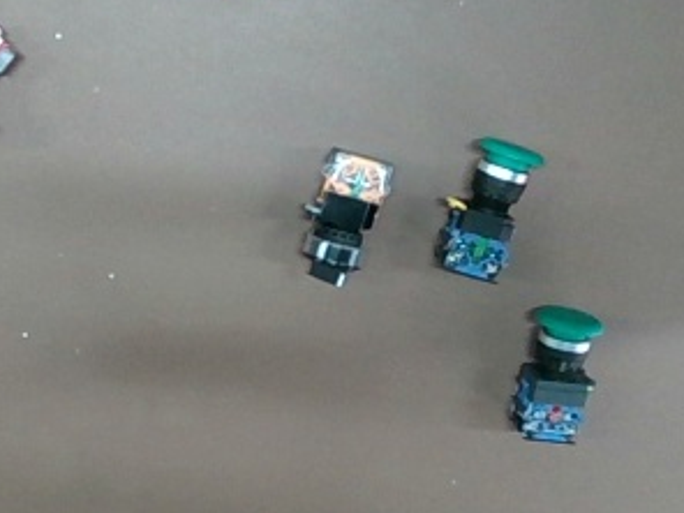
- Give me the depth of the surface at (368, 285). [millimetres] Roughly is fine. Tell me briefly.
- Roughly 557 millimeters.
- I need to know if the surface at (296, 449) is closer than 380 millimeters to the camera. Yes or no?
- No
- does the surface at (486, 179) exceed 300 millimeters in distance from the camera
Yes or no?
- Yes
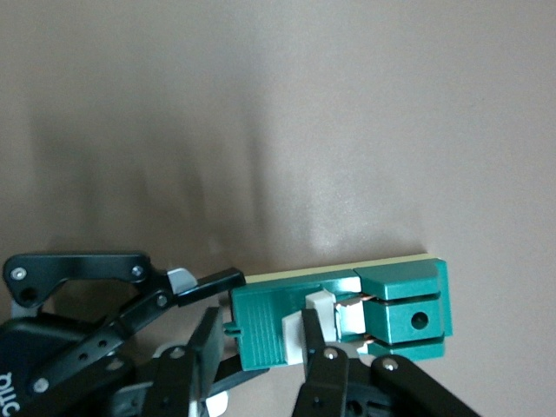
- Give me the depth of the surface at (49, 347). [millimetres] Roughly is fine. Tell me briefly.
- Roughly 145 millimeters.
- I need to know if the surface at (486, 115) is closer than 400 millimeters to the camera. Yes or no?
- Yes
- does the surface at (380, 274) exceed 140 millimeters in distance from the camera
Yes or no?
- Yes
